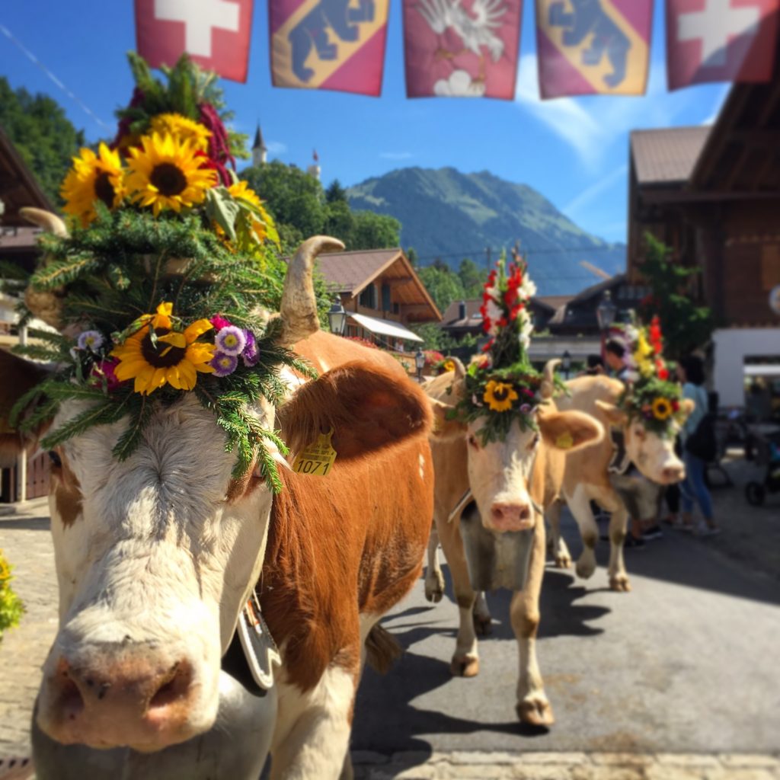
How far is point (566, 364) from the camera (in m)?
8.422
